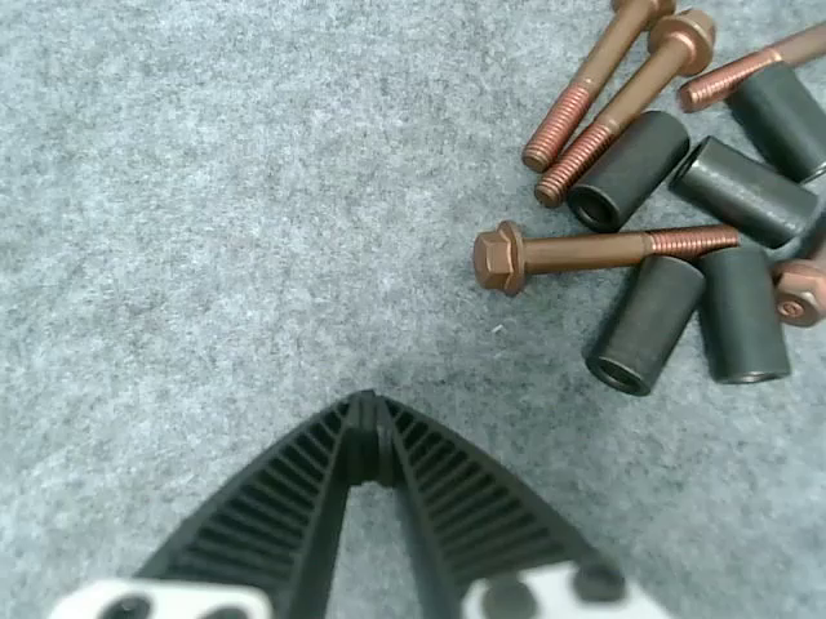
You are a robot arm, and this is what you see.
What is the longest dimension of the sleeve?
Answer:
Around 3.7 cm
please estimate depth for the hex-head bolt
Answer:
Around 15.8 cm
What depth does the camera see the sleeve at?
Answer:
Around 14.7 cm
